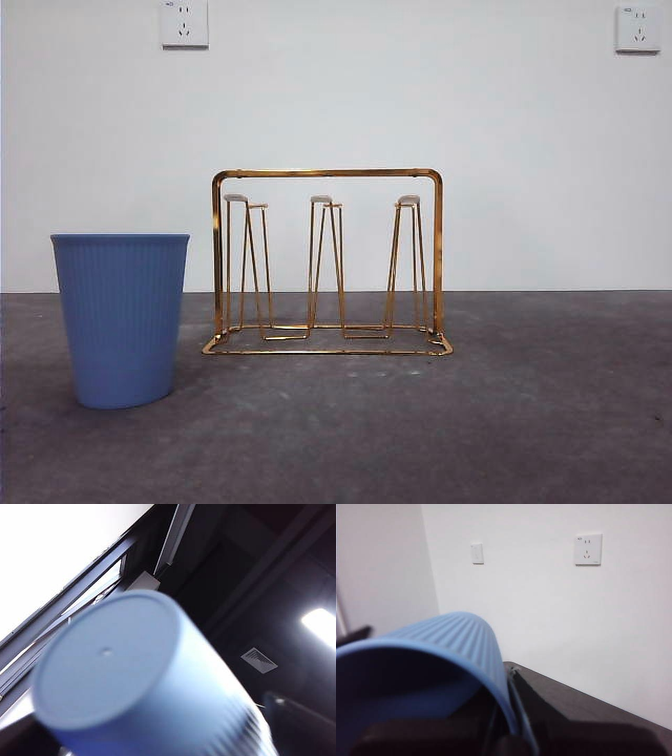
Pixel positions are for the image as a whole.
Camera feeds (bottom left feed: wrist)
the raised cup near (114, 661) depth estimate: 8.8 cm
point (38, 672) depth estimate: 9.8 cm
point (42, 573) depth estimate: 134.1 cm
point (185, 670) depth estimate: 8.4 cm
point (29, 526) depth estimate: 109.9 cm
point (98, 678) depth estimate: 8.6 cm
